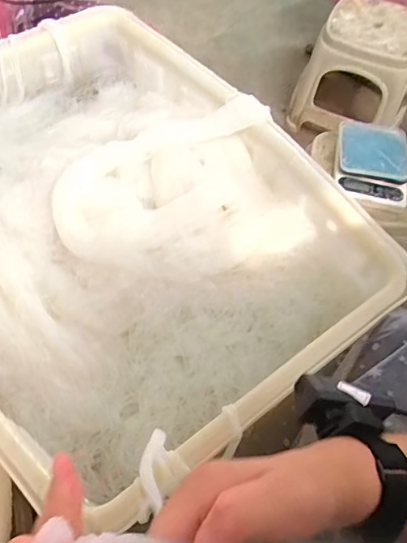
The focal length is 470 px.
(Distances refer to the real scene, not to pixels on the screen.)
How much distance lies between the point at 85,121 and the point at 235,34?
1.00 metres

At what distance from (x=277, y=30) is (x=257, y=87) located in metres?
0.32

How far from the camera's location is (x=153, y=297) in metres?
0.61

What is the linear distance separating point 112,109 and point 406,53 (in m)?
0.71

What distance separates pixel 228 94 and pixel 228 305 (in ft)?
1.07

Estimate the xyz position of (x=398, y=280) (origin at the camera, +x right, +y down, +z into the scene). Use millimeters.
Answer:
(235, 11, 562)

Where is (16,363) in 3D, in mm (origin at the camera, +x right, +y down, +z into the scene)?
(-217, 107, 541)

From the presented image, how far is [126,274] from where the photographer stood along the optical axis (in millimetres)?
618

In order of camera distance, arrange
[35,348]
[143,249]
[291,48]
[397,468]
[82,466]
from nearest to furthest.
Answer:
[397,468], [82,466], [35,348], [143,249], [291,48]

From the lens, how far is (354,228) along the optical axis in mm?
618

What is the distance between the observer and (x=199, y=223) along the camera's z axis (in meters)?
0.66

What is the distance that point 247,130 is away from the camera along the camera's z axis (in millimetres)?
702

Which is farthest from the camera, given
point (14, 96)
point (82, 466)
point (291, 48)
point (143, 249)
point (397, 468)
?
point (291, 48)

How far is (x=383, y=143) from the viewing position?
0.89 meters

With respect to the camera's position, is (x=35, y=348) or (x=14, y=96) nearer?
(x=35, y=348)

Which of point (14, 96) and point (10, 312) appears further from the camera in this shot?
point (14, 96)

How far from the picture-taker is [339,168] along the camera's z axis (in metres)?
0.88

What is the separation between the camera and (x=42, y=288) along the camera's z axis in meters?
0.59

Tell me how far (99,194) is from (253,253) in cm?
22.8

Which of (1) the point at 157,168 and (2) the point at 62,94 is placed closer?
(1) the point at 157,168

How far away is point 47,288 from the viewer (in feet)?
1.95

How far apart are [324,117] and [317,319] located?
773mm

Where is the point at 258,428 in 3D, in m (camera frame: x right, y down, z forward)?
(0.077, 0.219, 0.645)
